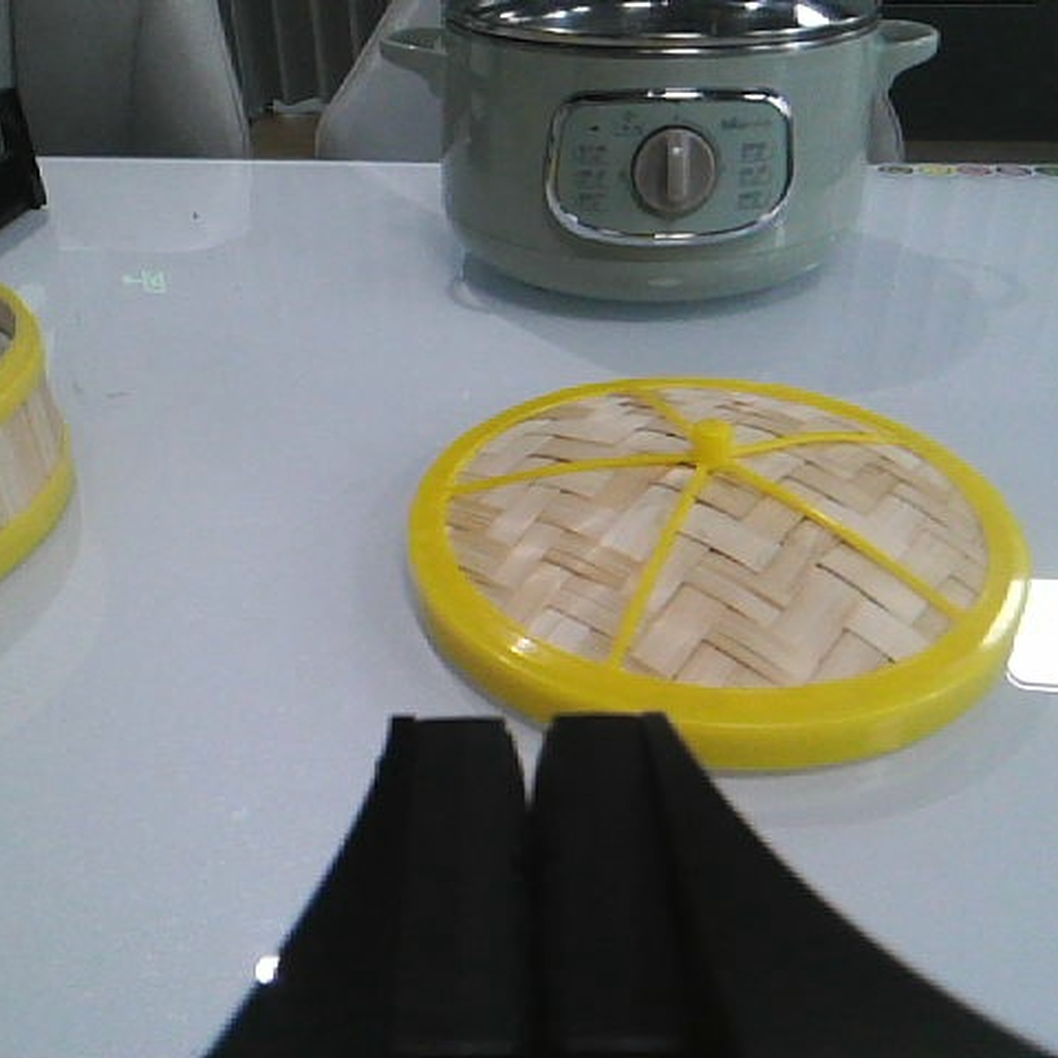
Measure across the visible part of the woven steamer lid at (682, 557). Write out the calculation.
Physical size ~ 21.0 cm
Edges: (422, 486), (1008, 647)
Size in the image = sqrt((1008 - 422)**2 + (647 - 486)**2) = 608 px
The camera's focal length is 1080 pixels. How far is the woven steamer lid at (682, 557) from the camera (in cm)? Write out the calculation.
Depth = focal length * physical size / size in the image = 1080 * 21.0 / 608 = 37.3 cm
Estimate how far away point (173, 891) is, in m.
0.287
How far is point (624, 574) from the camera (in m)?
0.352
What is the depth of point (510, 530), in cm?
38.0
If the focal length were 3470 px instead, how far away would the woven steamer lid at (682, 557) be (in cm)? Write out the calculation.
Depth = focal length * physical size / size in the image = 3470 * 21.0 / 608 = 119.9 cm
